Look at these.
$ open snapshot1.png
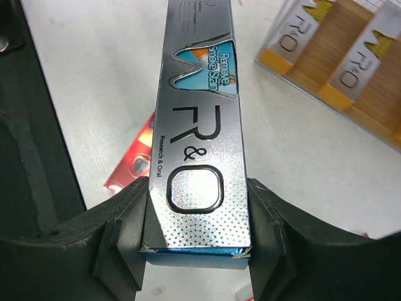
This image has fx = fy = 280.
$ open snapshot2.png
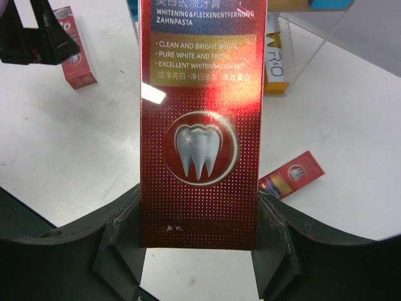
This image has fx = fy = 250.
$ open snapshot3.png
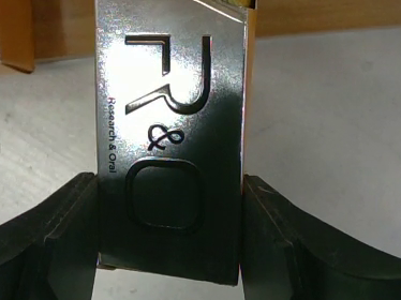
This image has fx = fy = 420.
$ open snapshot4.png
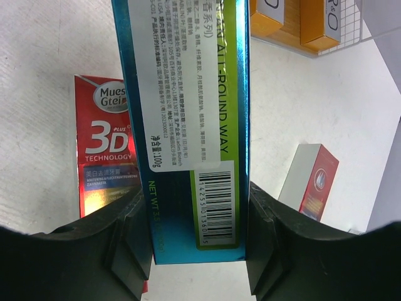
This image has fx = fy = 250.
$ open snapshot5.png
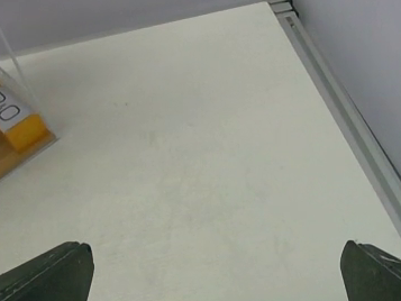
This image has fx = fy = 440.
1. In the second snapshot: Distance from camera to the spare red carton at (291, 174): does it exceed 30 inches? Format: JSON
{"estimate": false}
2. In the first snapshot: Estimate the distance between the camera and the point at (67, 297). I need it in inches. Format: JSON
{"estimate_in": 2.4}
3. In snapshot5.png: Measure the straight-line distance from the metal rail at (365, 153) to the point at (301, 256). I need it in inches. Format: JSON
{"estimate_in": 6.6}
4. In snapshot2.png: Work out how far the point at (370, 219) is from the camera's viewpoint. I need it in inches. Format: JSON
{"estimate_in": 19.5}
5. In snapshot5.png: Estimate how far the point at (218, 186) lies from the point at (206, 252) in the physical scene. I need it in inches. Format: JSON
{"estimate_in": 3.4}
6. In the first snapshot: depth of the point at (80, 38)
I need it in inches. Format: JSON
{"estimate_in": 17.3}
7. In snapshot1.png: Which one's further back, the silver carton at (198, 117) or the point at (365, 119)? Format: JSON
{"estimate": "point at (365, 119)"}
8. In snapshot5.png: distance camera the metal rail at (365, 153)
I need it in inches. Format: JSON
{"estimate_in": 21.0}
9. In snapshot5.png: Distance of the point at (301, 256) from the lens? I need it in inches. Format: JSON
{"estimate_in": 17.7}
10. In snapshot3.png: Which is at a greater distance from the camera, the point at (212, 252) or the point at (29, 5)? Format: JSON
{"estimate": "point at (29, 5)"}
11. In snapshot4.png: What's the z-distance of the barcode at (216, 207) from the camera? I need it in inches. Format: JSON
{"estimate_in": 4.3}
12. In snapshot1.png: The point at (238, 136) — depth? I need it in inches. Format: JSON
{"estimate_in": 5.5}
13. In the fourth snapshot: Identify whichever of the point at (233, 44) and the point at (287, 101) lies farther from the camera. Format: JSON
{"estimate": "point at (287, 101)"}
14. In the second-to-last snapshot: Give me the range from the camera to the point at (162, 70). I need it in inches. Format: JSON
{"estimate_in": 3.5}
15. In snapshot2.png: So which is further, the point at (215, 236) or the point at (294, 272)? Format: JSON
{"estimate": "point at (215, 236)"}
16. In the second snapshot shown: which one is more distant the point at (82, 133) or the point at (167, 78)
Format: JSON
{"estimate": "point at (82, 133)"}
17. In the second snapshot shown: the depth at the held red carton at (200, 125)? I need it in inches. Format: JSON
{"estimate_in": 4.2}
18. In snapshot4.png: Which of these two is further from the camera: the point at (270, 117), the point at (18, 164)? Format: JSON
{"estimate": "point at (270, 117)"}
